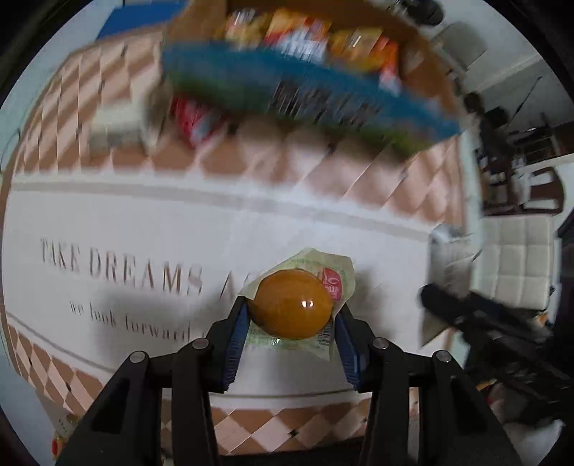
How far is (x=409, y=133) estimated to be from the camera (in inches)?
8.98

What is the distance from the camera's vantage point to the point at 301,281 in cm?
10.0

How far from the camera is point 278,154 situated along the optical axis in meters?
0.227

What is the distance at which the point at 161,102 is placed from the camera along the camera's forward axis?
195mm

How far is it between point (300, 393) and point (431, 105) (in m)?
0.427

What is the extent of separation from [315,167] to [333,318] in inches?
7.08

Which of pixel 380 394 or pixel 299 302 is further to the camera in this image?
pixel 299 302

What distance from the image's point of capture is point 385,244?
10.06 inches

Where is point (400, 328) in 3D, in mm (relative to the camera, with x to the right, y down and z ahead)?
(153, 118, 259)

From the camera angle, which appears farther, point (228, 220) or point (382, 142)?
point (382, 142)

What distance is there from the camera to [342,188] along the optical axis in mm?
244

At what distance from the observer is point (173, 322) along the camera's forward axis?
0.636 ft

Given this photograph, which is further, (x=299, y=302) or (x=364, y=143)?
(x=364, y=143)

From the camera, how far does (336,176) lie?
0.797ft

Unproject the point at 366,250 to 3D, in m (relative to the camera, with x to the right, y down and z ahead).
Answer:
(0.091, 0.010, 0.248)

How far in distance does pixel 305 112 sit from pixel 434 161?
0.235 m

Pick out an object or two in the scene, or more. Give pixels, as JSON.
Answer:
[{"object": "clear wrapper", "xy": [291, 305]}, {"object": "white padded chair", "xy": [513, 262]}]

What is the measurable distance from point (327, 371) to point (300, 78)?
327 millimetres
